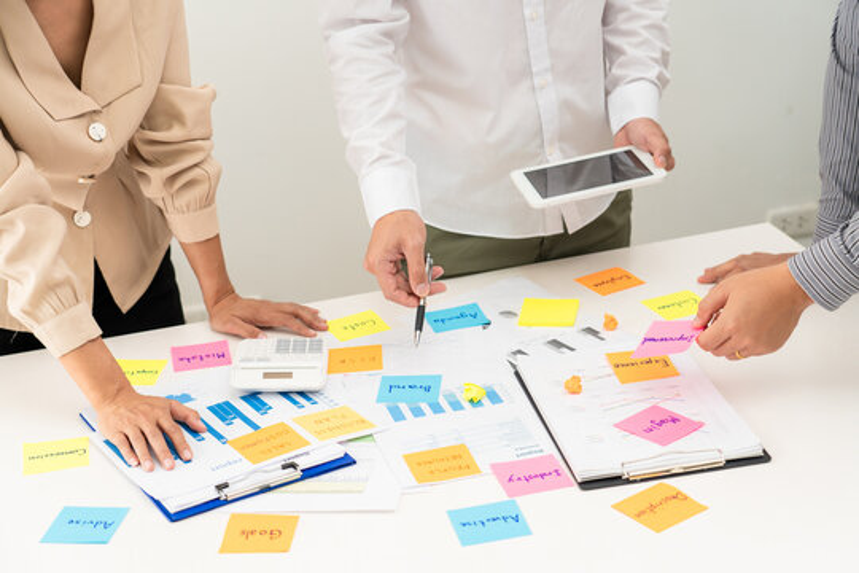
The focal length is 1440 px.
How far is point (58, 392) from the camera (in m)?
1.808
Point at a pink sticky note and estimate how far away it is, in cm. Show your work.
Pixel: (659, 425)
Endpoints: (616, 424), (700, 427)
Apparent span = √((700 - 616)² + (427 - 424)²) = 84 px
Real span ≈ 9.6 cm
Distance from the camera = focal length · real span / apparent span = 1440 · 9.6 / 84 = 164.6 cm
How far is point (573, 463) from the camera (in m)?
1.586
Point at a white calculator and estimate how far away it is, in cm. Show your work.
Pixel: (280, 365)
Endpoints: (233, 366), (325, 363)
Apparent span = √((325 - 233)² + (366 - 363)²) = 92 px
Real span ≈ 11.4 cm
Distance from the camera = focal length · real span / apparent span = 1440 · 11.4 / 92 = 178.4 cm
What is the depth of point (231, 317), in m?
1.925
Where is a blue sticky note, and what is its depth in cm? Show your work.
Pixel: (489, 522)
Endpoints: (452, 524), (525, 521)
Apparent span = √((525 - 452)² + (524 - 521)²) = 73 px
Real span ≈ 7.8 cm
Distance from the camera = focal length · real span / apparent span = 1440 · 7.8 / 73 = 153.9 cm
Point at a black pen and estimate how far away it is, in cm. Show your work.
Pixel: (423, 301)
Endpoints: (415, 346), (430, 255)
Apparent span = √((430 - 415)² + (346 - 255)²) = 92 px
Real span ≈ 11.9 cm
Distance from the camera = focal length · real span / apparent span = 1440 · 11.9 / 92 = 186.3 cm
